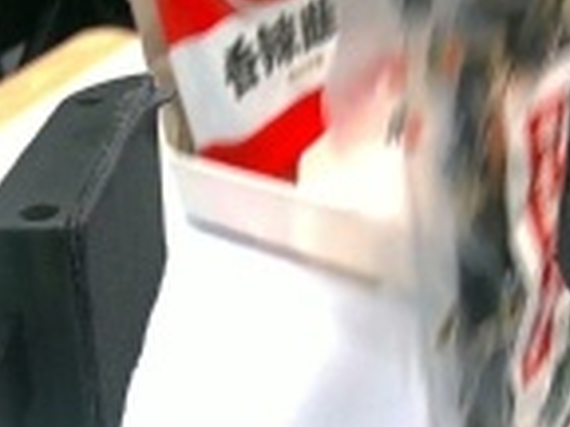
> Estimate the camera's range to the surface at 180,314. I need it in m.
0.426 m.
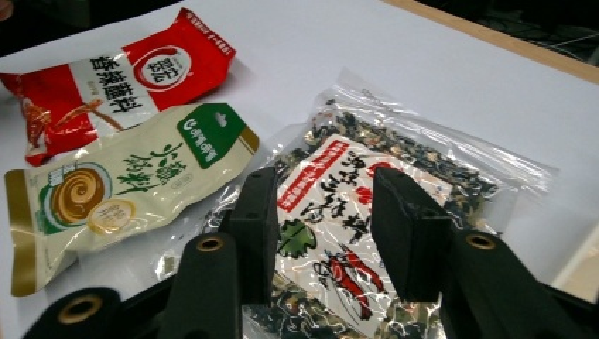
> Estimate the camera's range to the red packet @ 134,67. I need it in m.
0.350 m.
